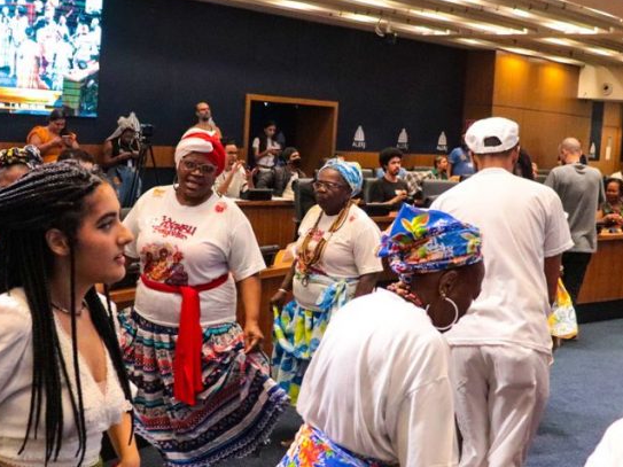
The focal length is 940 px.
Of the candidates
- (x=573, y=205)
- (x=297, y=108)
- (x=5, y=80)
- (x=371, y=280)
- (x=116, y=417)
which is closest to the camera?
(x=116, y=417)

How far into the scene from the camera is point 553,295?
11.2ft

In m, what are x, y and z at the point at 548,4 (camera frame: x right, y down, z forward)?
(2.82, -2.72, 11.14)

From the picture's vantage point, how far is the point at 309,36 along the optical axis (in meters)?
15.4

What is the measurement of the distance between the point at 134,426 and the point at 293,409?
156 cm

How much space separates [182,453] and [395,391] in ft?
6.88

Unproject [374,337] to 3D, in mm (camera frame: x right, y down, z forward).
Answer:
(125, 207, 1854)

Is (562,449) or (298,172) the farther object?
(298,172)

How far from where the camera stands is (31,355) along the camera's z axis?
1542 millimetres

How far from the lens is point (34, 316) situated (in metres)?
1.55

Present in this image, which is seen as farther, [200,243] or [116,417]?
[200,243]

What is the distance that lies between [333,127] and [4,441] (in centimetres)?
1457

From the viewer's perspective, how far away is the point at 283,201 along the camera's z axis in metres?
10.2

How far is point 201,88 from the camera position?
1393 centimetres

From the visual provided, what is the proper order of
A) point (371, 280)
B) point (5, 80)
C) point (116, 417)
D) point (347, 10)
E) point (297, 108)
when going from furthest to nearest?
point (297, 108) → point (347, 10) → point (5, 80) → point (371, 280) → point (116, 417)

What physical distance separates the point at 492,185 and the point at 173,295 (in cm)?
125

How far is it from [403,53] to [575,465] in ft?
44.0

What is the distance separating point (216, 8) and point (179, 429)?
436 inches

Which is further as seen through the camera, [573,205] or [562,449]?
[573,205]

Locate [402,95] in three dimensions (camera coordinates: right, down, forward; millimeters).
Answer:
(1666, -2526, 17247)

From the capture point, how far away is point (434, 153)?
18018 mm

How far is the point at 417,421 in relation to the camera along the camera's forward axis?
178cm

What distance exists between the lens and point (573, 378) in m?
6.30
